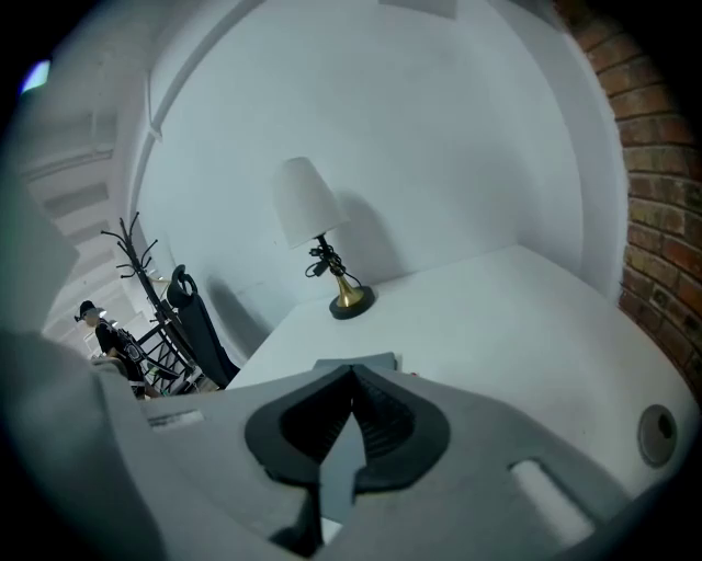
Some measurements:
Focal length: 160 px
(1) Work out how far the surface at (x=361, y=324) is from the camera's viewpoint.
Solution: Approximately 14.8in
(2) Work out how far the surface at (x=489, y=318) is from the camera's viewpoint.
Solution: Approximately 8.9in
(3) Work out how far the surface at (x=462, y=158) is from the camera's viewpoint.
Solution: Approximately 12.7in
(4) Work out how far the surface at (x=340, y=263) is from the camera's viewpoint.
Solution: Approximately 16.8in
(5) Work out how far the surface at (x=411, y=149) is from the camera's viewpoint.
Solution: Approximately 13.8in
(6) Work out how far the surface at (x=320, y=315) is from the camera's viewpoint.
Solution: Approximately 19.7in
